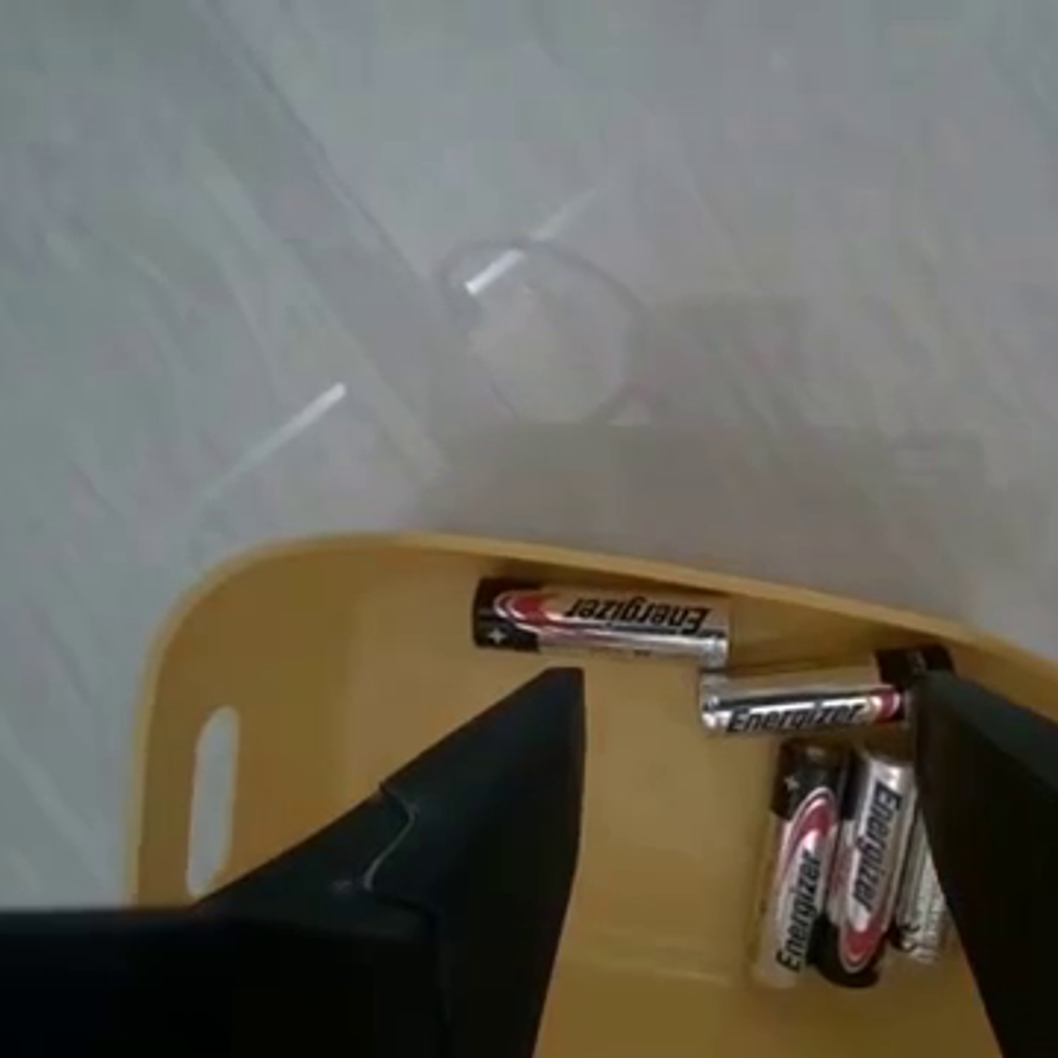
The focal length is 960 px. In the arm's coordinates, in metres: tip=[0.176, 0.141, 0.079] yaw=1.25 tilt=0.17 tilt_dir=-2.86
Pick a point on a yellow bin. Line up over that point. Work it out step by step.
Yellow bin: pixel (318, 636)
Where the gripper would land: (757, 574)
Gap right in the image ≈ -0.085 m
Gap up in the image ≈ -0.019 m
Image right, in the arm's axes = (cos(yaw), sin(yaw)) = (cos(1.25), sin(1.25)) = (0.315, 0.949)
Image up, in the arm's axes = (-sin(yaw), cos(yaw)) = (-0.949, 0.315)
Move = gap right × image right + gap up × image up = -0.085 × (0.315, 0.949) + (-0.019) × (-0.949, 0.315) = (-0.009, -0.087) m
Goal = tip + move = (0.176, 0.141) + (-0.009, -0.087) = (0.167, 0.054) m
Distance to move = √((-0.009)² + (-0.087)²) = 0.087 m
Already lined up (within 0.02 m)? 0.087 ≥ 0.02, so no
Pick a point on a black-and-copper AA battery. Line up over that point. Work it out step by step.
Black-and-copper AA battery: pixel (880, 794)
Where the gripper would land: (757, 574)
Gap right in the image ≈ 0.025 m
Gap up in the image ≈ -0.049 m
Image right, in the arm's axes = (cos(yaw), sin(yaw)) = (cos(1.25), sin(1.25)) = (0.315, 0.949)
Image up, in the arm's axes = (-sin(yaw), cos(yaw)) = (-0.949, 0.315)
Move = gap right × image right + gap up × image up = 0.025 × (0.315, 0.949) + (-0.049) × (-0.949, 0.315) = (0.054, 0.008) m
Goal = tip + move = (0.176, 0.141) + (0.054, 0.008) = (0.230, 0.149) m
Distance to move = √(0.054² + 0.008²) = 0.055 m
Already lined up (within 0.02 m)? 0.055 ≥ 0.02, so no
